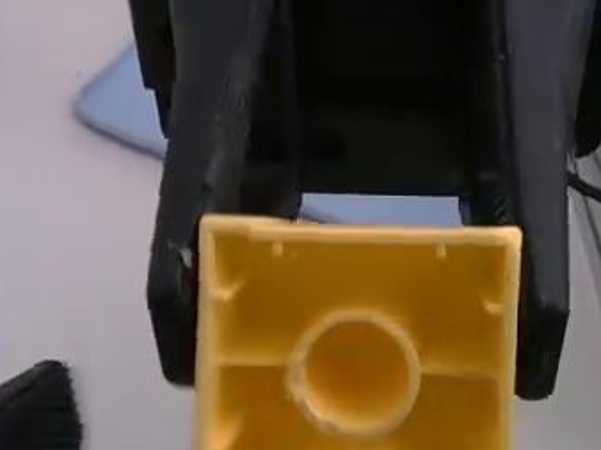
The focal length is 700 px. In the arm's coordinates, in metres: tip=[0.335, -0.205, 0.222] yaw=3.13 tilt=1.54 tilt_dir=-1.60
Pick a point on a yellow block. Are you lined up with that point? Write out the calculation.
Yellow block: at (358, 344)
Where the gripper would land if lowered vertically: (393, 397)
Offset right in the picture ≈ -0.013 m
Offset up in the picture ≈ -0.019 m, after correcting for the viewing angle (in raw pixels, the point is above the landing spot)
Picture right, in the arm's axes = (cos(yaw), sin(yaw)) = (cos(3.13), sin(3.13)) = (-1.000, 0.012)
Picture up, in the arm's axes = (-sin(yaw), cos(yaw)) = (-0.012, -1.000)
Move = offset right × picture right + offset up × picture up = -0.013 × (-1.000, 0.012) + (-0.019) × (-0.012, -1.000) = (0.013, 0.019) m
Target = tip + move = (0.335, -0.205) + (0.013, 0.019) = (0.348, -0.186) m
Length of the move = √(0.013² + 0.019²) = 0.023 m
Lined up (within 0.02 m)? 0.023 ≥ 0.02, so no
